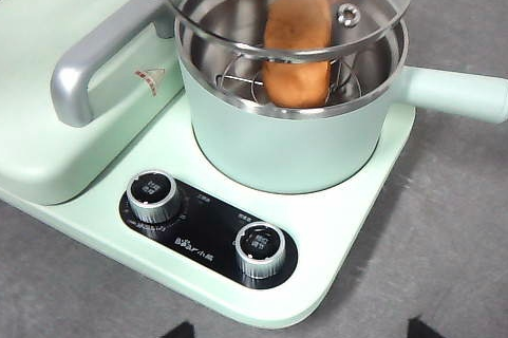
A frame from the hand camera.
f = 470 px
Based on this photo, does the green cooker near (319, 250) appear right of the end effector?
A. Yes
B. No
A
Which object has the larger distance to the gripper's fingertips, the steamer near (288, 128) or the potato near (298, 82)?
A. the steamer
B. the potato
B
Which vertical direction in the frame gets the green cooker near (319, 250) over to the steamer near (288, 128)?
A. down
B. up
B
